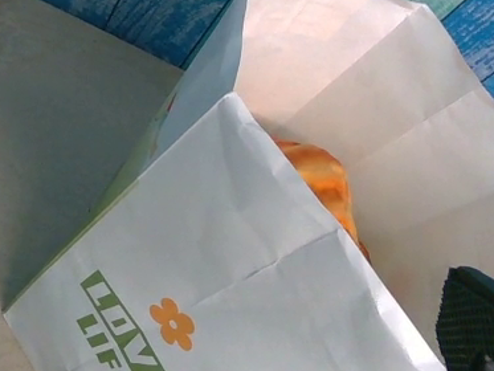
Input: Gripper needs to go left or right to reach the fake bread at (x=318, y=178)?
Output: right
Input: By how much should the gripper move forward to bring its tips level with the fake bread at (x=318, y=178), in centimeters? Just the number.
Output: 17.5
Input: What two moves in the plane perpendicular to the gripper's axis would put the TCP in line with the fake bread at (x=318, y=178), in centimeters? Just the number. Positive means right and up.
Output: (6.4, -9.0)
